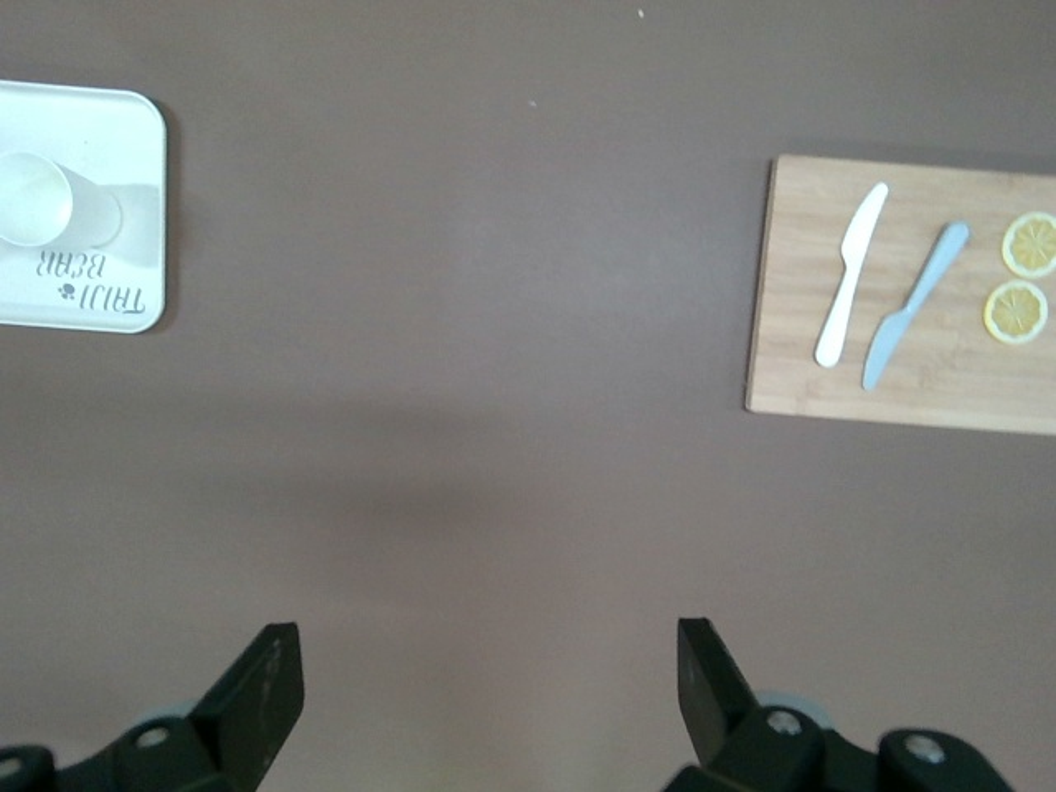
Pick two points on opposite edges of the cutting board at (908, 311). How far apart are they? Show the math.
Physical size ~ 23.7 cm
Endpoints: (900, 421), (920, 166)
Apparent size = sqrt((920 - 900)**2 + (421 - 166)**2) = 256 px
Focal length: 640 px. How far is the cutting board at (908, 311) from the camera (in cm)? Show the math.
Distance from the camera = focal length * physical size / apparent size = 640 * 23.7 / 256 = 59.2 cm
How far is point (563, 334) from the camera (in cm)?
61.1
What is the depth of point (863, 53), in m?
0.581
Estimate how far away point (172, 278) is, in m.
0.606
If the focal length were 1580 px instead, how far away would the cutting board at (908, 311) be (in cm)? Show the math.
Distance from the camera = focal length * physical size / apparent size = 1580 * 23.7 / 256 = 146.3 cm
